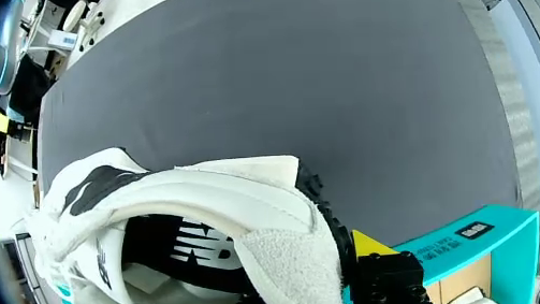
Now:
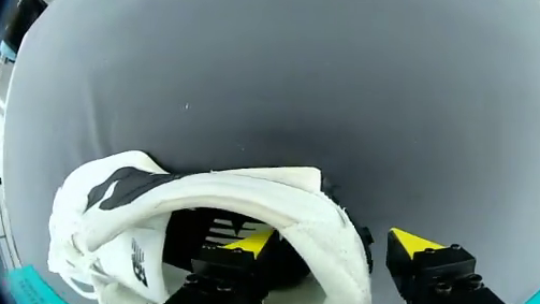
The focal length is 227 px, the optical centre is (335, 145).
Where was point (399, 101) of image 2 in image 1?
[288, 90]
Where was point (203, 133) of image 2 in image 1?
[203, 126]
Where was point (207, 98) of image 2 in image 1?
[202, 110]
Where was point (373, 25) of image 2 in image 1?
[271, 55]
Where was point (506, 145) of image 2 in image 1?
[373, 97]
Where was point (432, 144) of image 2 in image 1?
[309, 107]
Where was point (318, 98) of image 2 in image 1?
[248, 99]
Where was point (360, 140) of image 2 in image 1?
[269, 113]
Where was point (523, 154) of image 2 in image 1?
[396, 99]
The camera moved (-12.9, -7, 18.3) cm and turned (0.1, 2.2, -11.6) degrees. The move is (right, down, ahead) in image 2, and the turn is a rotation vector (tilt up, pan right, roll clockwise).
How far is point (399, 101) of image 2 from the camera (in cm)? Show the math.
In image 1: (288, 90)
Lens distortion: small
Without the rotation = (288, 90) rotated by (-0.1, -2.2, 11.6) degrees = (291, 81)
Parallax in x = 291 - 399 = -108 px
Pixels from centre = 291 - 335 = -44 px
Depth = (focal length · move right - pixels from centre · move ahead) / parallax = (227 · (-12.9) - (-44) · 18.3) / (-108) = (-2928.3 - (-805.2)) / (-108) = -2123.1 / (-108) = 19.7 cm
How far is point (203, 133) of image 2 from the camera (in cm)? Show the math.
In image 1: (203, 126)
Lens distortion: too large to triangulate
Depth ≈ 15.7 cm
